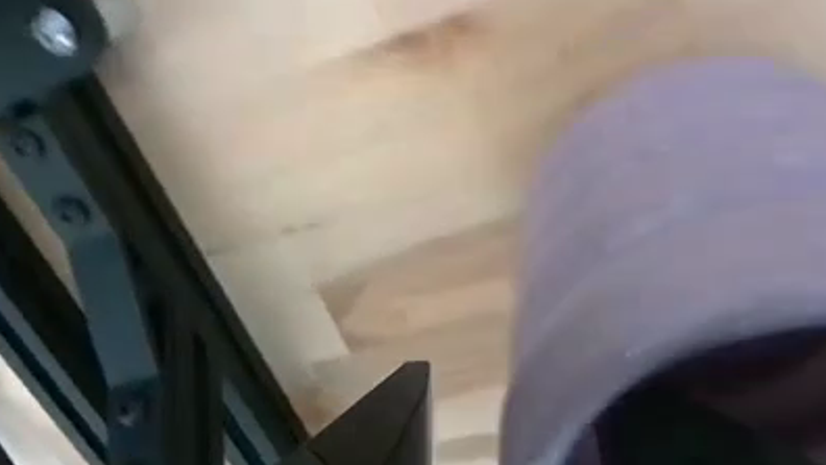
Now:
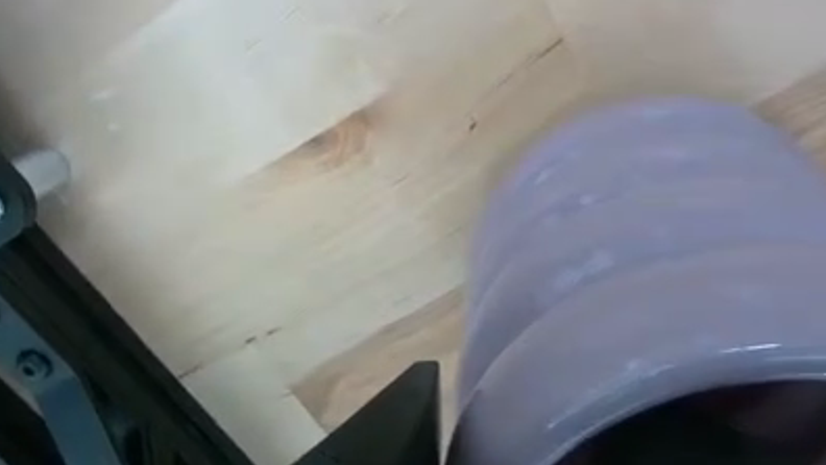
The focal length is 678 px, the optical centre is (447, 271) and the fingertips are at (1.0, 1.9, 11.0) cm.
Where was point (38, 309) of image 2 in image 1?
[82, 155]
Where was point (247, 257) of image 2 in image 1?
[303, 144]
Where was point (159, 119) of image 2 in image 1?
out of view
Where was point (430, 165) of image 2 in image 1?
[515, 85]
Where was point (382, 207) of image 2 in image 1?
[457, 118]
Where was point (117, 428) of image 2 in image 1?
[145, 292]
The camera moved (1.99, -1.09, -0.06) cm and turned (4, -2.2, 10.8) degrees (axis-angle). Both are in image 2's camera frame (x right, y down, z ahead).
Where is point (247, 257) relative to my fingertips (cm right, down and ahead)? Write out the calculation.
Same point in image 1: (303, 144)
Lens distortion: small
Without the rotation = (303, 144) rotated by (-4, 2.2, -10.8) degrees = (315, 219)
Parallax in x = 315 - 247 = 68 px
Pixels from centre = 315 - 447 = -132 px
Depth = (focal length × move right - pixels from centre × move ahead) / parallax = (678 × 1.99 - (-132) × (-0.06)) / 68 = (1349.22 - 7.92) / 68 = 1341.3 / 68 = 19.7 cm
Right of the camera = (x - centre x) × depth / focal length = (247 - 447) × 19.7 / 678 = -5.8 cm
Down from the camera = (y - centre y) × depth / focal length = (257 - 271) × 19.7 / 678 = -0.4 cm
Offset = (right, down, depth) - fingertips = (-5.8, -0.4, 19.7) - (1.0, 1.9, 11.0) = (-6.8, -2.3, 8.7) cm
Would the fingertips close on that exact spot? no
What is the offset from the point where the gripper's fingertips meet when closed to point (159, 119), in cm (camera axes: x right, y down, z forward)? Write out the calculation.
Same point in image 1: out of view, so can't triangulate
Depth ≈ 17.7 cm
Right of the camera = (x - centre x) × depth / focal length = (159 - 447) × 17.7 / 678 = -7.5 cm
Down from the camera = (y - centre y) × depth / focal length = (119 - 271) × 17.7 / 678 = -4.0 cm
Offset = (right, down, depth) - fingertips = (-7.5, -4.0, 17.7) - (1.0, 1.9, 11.0) = (-8.5, -5.9, 6.7) cm
Would the fingertips close on that exact spot? no
